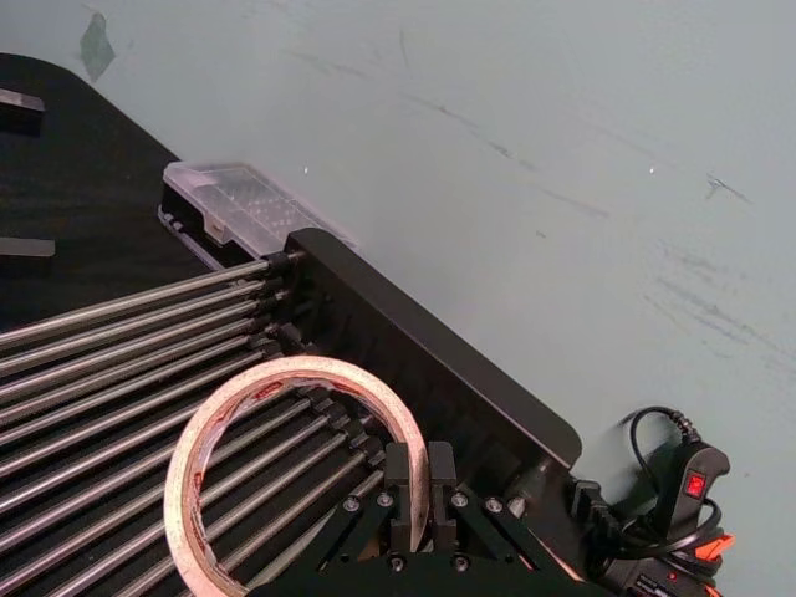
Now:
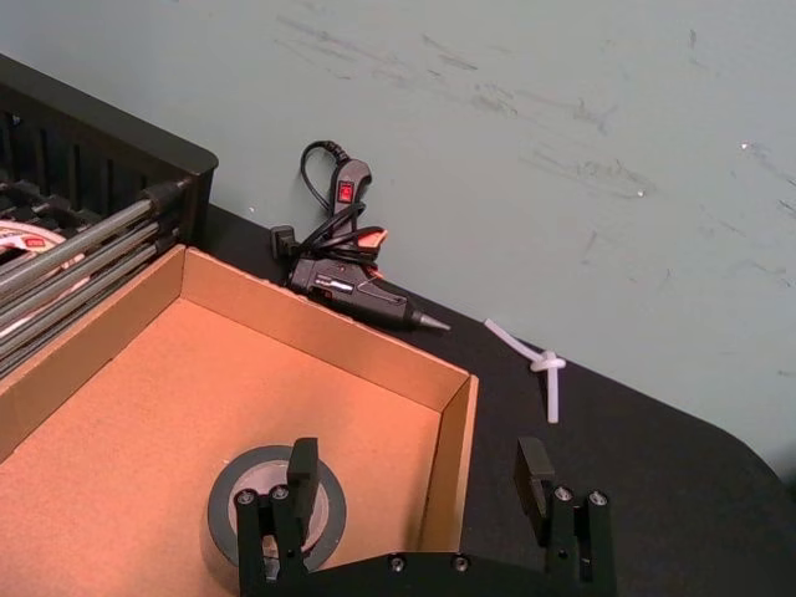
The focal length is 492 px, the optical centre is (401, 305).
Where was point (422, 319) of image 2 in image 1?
out of view
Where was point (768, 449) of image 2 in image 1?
out of view
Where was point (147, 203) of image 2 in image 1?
[520, 504]
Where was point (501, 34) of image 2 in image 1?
out of view
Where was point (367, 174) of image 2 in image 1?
[725, 468]
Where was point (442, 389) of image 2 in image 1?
out of view
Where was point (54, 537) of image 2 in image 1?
out of view
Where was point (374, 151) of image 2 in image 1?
[735, 438]
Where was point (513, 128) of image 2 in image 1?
out of view
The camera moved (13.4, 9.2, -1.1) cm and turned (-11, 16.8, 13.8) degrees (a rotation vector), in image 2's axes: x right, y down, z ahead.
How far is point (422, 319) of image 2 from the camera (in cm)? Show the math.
Same point in image 1: out of view, so can't triangulate
Depth ≈ 37.2 cm
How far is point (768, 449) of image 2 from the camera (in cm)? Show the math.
Same point in image 1: out of view, so can't triangulate
Depth ≈ 43.3 cm
